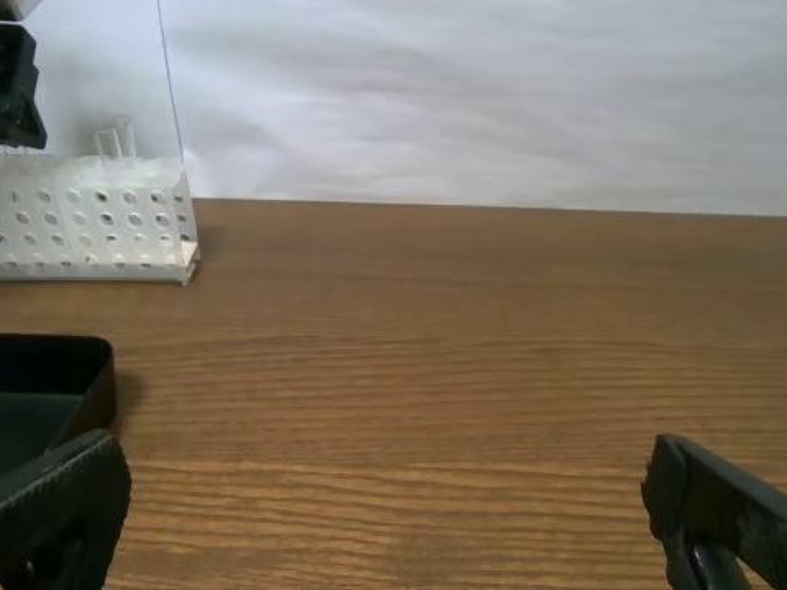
In this image, the white perforated rack at column 61, row 218 sits on the gripper's left.
The image puts the white perforated rack at column 61, row 218 at a depth of 429 mm.
Horizontally, the black tray at column 17, row 387 is offset from the gripper to the left.
The black tray at column 17, row 387 sits 340 mm from the camera.
